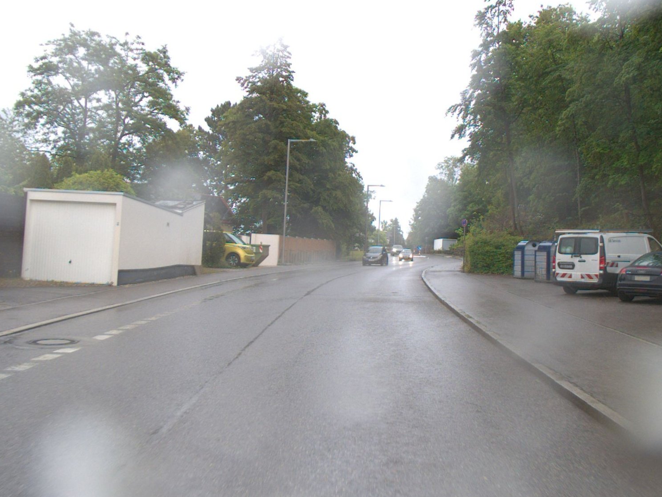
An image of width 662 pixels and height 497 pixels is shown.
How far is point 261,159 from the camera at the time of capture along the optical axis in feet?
200

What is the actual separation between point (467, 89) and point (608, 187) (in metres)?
9.92

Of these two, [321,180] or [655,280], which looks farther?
[321,180]

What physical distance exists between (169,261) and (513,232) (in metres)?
26.7

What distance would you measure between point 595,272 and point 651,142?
20.5 m

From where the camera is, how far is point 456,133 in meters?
44.7

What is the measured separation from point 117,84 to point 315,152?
24.5 m

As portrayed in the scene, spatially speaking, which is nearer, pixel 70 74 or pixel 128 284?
pixel 128 284

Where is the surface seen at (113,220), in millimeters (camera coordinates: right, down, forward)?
(-6397, -800, 21329)

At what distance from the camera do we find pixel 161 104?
46.5 m

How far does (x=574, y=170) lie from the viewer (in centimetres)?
4568

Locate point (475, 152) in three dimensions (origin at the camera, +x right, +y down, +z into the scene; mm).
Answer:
(8658, -5490, 42844)

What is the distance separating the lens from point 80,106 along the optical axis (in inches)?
1963

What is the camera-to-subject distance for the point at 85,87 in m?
45.0

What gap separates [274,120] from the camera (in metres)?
64.4

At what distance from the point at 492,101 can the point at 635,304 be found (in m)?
26.0

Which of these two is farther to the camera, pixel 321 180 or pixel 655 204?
pixel 321 180

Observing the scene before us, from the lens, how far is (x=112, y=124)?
47731 mm

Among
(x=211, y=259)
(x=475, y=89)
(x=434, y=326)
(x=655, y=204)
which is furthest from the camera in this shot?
(x=475, y=89)

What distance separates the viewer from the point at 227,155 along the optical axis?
236ft

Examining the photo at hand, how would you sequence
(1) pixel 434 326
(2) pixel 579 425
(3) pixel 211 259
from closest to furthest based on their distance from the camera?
(2) pixel 579 425, (1) pixel 434 326, (3) pixel 211 259

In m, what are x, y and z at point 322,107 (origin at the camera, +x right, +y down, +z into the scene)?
(-0.85, -12.82, 68.75)

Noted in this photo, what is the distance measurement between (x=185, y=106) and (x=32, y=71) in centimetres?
1081
